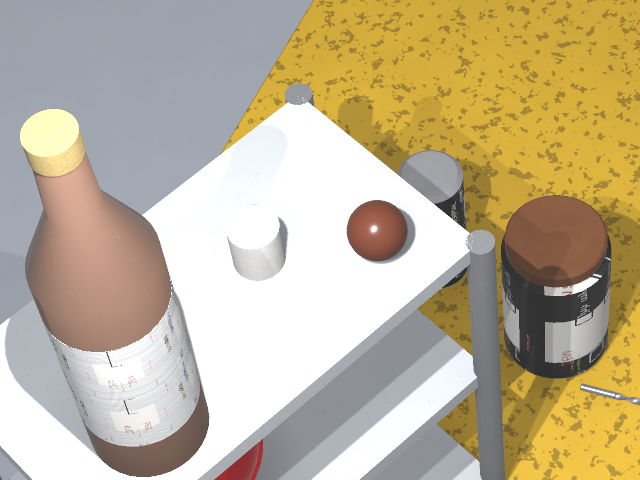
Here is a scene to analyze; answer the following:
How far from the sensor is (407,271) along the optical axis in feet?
4.226

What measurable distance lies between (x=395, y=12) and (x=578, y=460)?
499 millimetres

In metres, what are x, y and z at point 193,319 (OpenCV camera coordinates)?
(-0.082, 0.051, 1.283)

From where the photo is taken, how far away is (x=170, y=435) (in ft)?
3.906

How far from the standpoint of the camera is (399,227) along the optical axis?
127.0 centimetres

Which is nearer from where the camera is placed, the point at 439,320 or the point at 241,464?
the point at 241,464

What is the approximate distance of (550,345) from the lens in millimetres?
1575

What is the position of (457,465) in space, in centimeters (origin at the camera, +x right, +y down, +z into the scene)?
(10.9, 17.9, 157.1)

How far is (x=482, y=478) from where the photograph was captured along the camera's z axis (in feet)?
5.116

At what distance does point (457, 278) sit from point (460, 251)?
385 millimetres

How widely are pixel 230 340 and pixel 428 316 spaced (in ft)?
1.395

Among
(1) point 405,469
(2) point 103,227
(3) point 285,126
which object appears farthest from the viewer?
(1) point 405,469

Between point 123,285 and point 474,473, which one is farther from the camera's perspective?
point 474,473

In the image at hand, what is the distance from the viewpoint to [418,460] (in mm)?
1577

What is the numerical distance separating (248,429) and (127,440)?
87mm

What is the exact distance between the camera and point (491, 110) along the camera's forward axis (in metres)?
1.786

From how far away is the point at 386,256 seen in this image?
4.182ft
